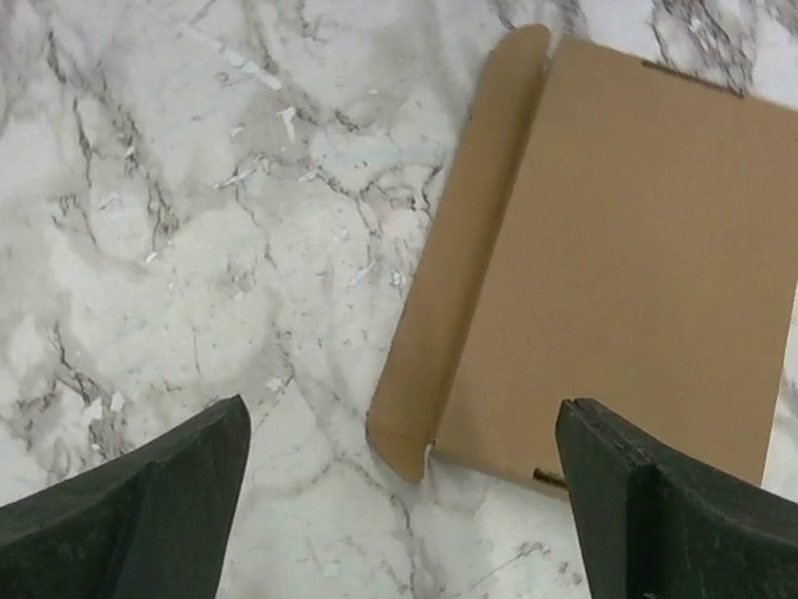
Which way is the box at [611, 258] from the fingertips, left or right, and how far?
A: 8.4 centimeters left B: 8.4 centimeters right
B
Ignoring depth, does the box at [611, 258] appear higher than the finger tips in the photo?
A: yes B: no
A
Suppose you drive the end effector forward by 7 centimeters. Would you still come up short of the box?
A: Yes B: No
A
